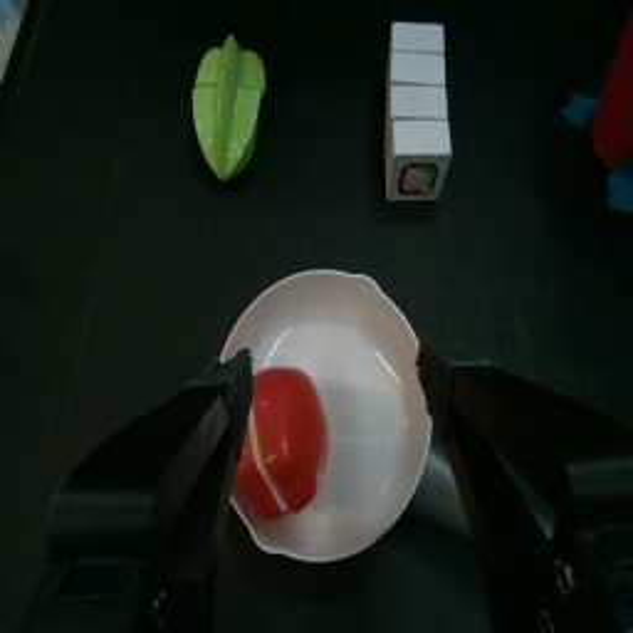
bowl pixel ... 372,347
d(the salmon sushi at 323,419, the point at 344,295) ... No salmon sushi in view.
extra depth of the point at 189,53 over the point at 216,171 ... 2.7in.
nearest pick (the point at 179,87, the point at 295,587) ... The point at 295,587.
